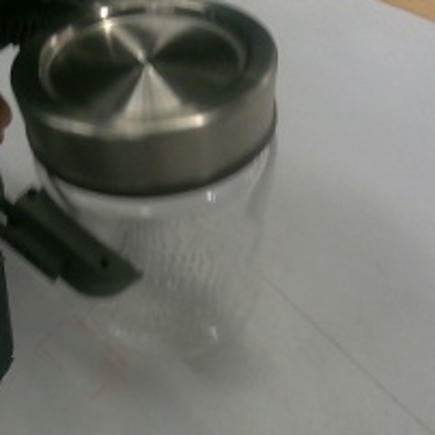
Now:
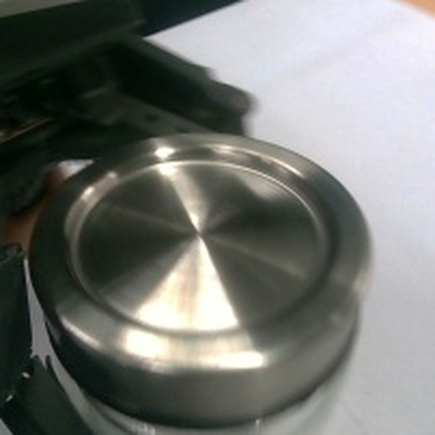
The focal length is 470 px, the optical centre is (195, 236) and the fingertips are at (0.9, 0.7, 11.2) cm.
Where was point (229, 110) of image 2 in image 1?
out of view
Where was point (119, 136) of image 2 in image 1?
[52, 15]
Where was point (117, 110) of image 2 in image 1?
out of view
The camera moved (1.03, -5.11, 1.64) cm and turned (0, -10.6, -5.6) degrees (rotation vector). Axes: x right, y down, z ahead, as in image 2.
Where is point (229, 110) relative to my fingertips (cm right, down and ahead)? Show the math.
Same point in image 1: out of view, so can't triangulate
Depth by eye ≈ 15.2 cm
Right of the camera = (x − centre x) × depth / focal length = (229 − 195) × 15.2 / 470 = 1.1 cm
Down from the camera = (y − centre y) × depth / focal length = (110 − 236) × 15.2 / 470 = -4.1 cm
Offset = (right, down, depth) − fingertips = (1.1, -4.1, 15.2) − (0.9, 0.7, 11.2) = (0.2, -4.8, 4.0) cm
Between the fingers? no
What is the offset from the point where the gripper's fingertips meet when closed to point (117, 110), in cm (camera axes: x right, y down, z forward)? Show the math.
Same point in image 1: out of view, so can't triangulate
Depth by eye ≈ 13.4 cm
Right of the camera = (x − centre x) × depth / focal length = (117 − 195) × 13.4 / 470 = -2.2 cm
Down from the camera = (y − centre y) × depth / focal length = (110 − 236) × 13.4 / 470 = -3.6 cm
Offset = (right, down, depth) − fingertips = (-2.2, -3.6, 13.4) − (0.9, 0.7, 11.2) = (-3.1, -4.3, 2.2) cm
Between the fingers? no
